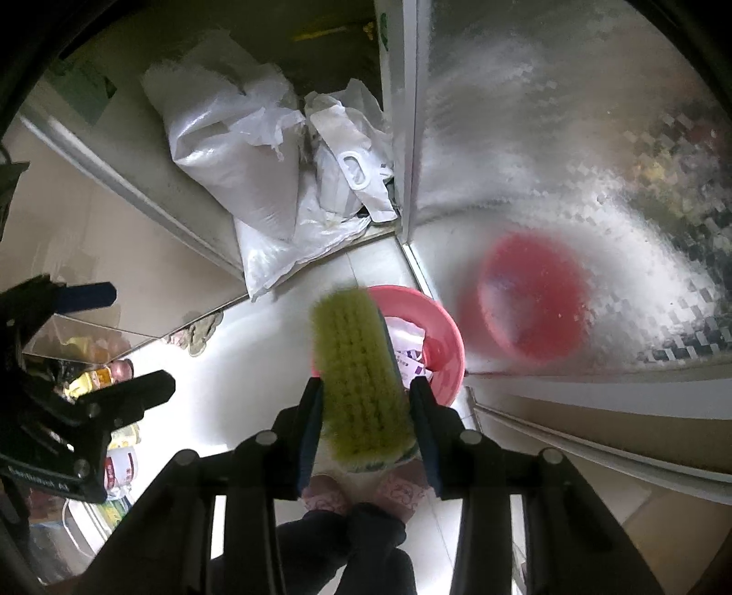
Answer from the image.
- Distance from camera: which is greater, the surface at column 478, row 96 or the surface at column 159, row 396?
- The surface at column 478, row 96.
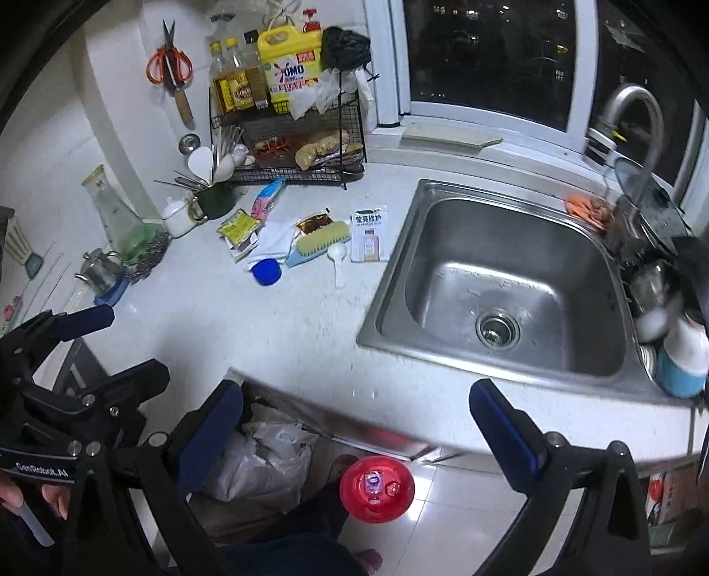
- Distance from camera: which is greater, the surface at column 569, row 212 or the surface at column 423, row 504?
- The surface at column 423, row 504.
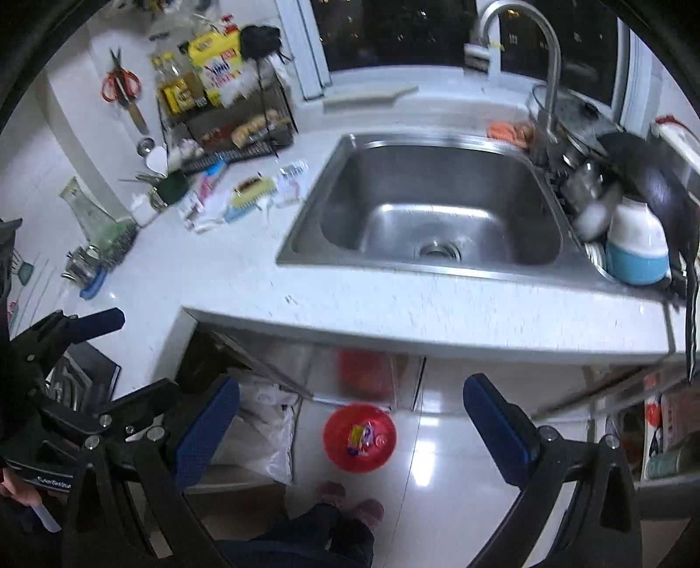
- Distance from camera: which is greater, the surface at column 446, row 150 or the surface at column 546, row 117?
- The surface at column 446, row 150.
